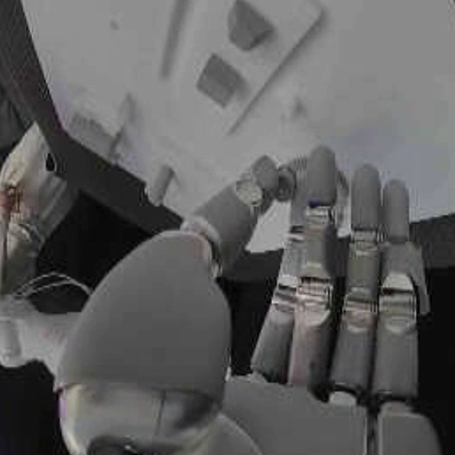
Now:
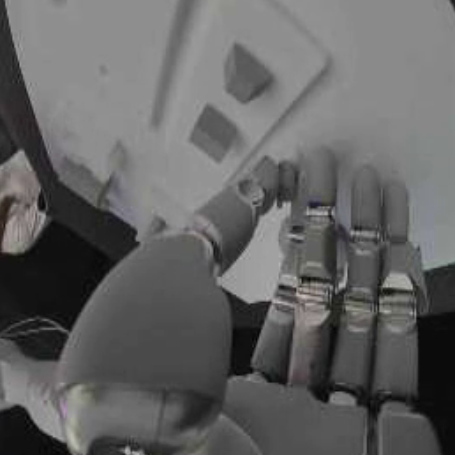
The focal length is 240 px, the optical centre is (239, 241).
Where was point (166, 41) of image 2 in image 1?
out of view
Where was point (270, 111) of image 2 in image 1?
[271, 59]
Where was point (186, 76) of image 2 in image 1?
[192, 29]
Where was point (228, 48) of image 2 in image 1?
[231, 3]
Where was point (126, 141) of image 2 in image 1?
[135, 94]
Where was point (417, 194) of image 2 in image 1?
[410, 142]
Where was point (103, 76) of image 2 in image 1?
[113, 33]
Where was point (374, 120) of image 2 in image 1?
[367, 69]
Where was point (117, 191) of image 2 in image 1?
[127, 144]
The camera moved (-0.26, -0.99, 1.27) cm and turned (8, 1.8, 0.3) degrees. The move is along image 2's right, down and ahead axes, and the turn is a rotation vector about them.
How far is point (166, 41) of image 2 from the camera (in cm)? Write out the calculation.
In image 1: out of view, so can't triangulate
Depth by eye ≈ 10.0 cm
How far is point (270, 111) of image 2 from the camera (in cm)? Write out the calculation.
In image 1: (271, 59)
Lens distortion: too large to triangulate
Depth by eye ≈ 11.0 cm
